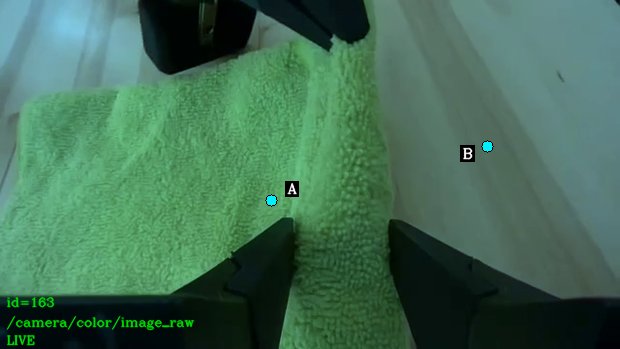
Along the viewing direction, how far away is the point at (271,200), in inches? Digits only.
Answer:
5.9
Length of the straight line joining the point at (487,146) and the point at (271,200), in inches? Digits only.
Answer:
4.0
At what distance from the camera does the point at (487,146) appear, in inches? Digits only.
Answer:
5.6
